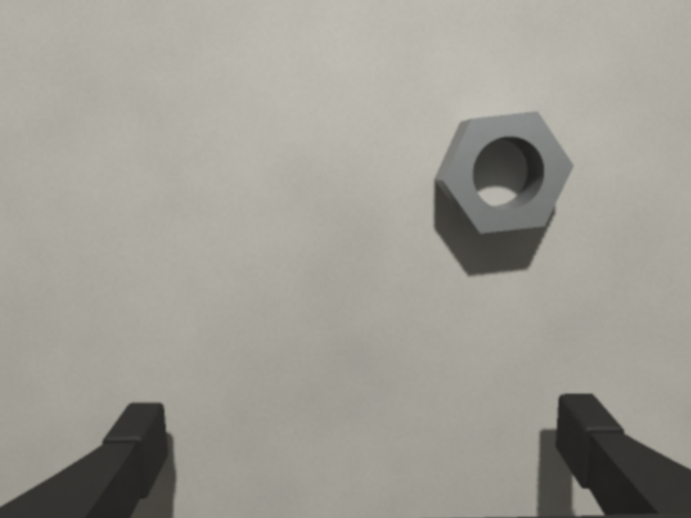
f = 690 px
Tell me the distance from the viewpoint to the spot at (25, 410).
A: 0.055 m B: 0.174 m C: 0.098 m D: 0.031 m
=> B: 0.174 m
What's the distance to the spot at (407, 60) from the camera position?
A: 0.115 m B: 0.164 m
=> B: 0.164 m
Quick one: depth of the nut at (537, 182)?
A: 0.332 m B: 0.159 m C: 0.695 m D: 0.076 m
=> B: 0.159 m
